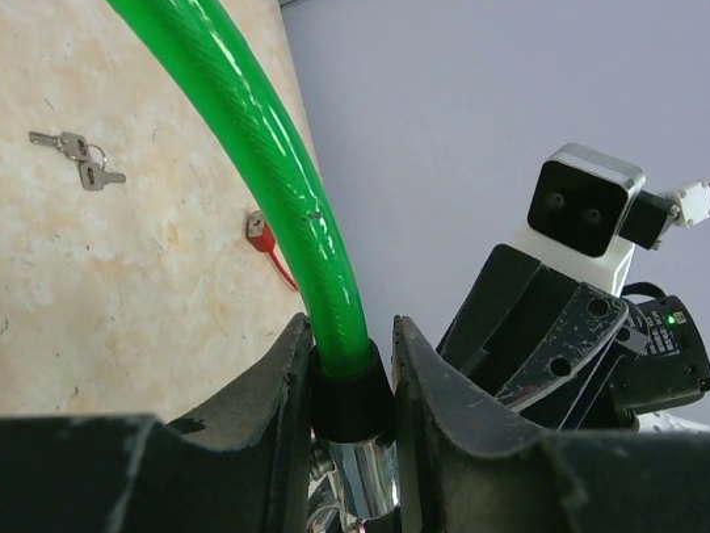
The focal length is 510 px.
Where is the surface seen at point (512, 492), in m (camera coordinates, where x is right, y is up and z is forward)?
(0.014, -0.020, 0.044)

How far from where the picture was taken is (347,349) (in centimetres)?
11.1

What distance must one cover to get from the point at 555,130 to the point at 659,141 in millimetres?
142

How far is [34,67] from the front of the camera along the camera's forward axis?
0.31 metres

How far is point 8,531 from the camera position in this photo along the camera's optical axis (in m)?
0.03

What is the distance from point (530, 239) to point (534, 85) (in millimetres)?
601

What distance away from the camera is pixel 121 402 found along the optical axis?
1.030ft

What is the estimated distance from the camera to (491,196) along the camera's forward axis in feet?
2.60

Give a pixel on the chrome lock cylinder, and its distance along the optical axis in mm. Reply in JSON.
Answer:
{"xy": [360, 471], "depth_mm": 126}

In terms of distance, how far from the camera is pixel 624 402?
10.87 inches

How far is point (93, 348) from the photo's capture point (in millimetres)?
303

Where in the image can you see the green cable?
(255, 117)

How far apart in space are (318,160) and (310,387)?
2.547ft

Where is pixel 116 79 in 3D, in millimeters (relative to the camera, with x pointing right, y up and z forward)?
(-179, 140, 379)

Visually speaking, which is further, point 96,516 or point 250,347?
point 250,347

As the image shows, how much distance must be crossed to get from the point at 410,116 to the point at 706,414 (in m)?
0.62

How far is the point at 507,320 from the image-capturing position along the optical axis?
220mm

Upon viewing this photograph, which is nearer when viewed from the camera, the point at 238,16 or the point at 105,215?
the point at 105,215

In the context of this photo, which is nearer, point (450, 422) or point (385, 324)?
point (450, 422)
